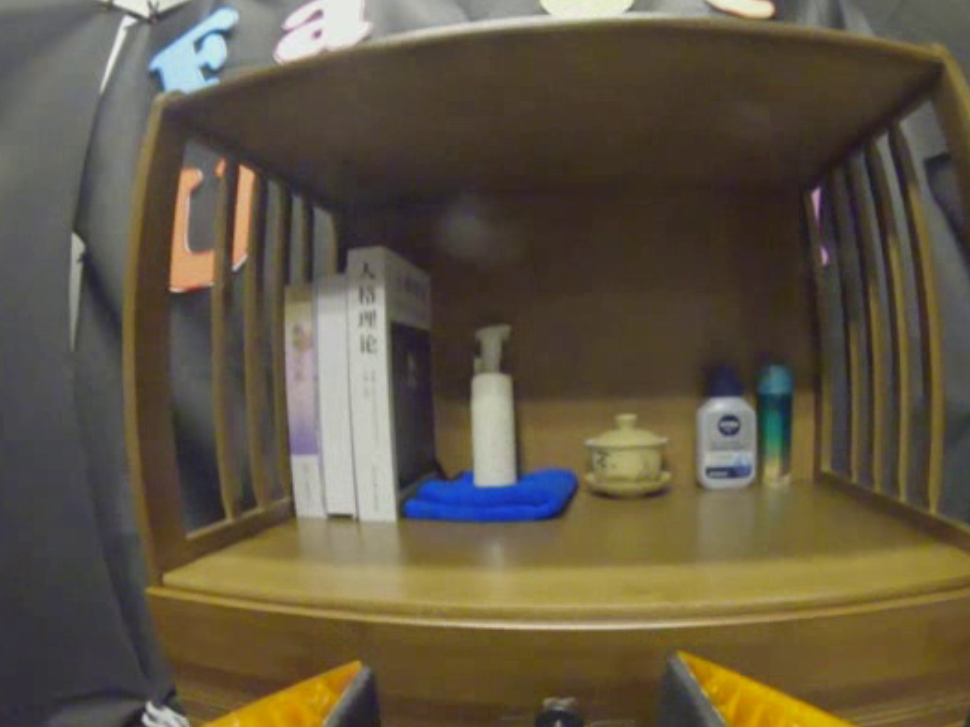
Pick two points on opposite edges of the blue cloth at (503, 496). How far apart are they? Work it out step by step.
Physical size ≈ 14.4 cm
Edges: (405, 502), (574, 493)
Apparent size = √((574 - 405)² + (502 - 493)²) = 169 px
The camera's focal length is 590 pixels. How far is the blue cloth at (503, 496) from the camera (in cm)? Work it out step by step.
Distance = focal length · physical size / apparent size = 590 · 14.4 / 169 = 50.3 cm
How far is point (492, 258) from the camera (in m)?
0.60
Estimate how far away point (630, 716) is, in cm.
26.7
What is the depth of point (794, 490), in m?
0.52
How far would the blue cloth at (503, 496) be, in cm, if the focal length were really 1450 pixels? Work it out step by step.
Distance = focal length · physical size / apparent size = 1450 · 14.4 / 169 = 123.6 cm
